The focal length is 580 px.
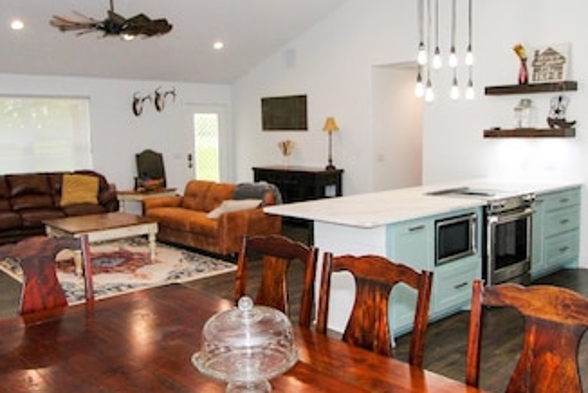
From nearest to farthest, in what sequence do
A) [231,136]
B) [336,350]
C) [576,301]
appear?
[576,301]
[336,350]
[231,136]

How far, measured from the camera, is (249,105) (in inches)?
399

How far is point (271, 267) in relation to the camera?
2459 millimetres

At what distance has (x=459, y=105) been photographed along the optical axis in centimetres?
703

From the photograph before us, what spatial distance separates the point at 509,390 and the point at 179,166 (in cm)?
879

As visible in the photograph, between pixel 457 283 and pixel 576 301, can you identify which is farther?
pixel 457 283

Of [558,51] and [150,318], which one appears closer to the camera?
[150,318]

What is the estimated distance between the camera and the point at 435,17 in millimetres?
7228

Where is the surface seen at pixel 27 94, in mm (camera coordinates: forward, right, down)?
(8284, -3867, -1485)

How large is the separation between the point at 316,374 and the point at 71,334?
3.18 ft

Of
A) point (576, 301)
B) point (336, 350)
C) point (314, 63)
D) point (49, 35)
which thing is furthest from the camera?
point (314, 63)

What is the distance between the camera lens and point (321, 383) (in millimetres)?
1695

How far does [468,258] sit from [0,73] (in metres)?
6.85

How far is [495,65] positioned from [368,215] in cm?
364

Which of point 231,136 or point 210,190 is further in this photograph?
point 231,136

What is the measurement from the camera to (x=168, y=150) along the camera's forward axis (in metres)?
9.83

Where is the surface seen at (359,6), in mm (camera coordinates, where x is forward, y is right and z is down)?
(8086, 924, -2689)

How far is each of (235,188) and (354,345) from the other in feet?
17.6

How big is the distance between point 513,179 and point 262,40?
4392mm

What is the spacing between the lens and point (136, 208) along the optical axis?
9.38m

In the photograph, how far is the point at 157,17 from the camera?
7.41 metres

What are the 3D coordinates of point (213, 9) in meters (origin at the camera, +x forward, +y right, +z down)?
(7.58, -1.07, -2.48)

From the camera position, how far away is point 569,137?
608 centimetres
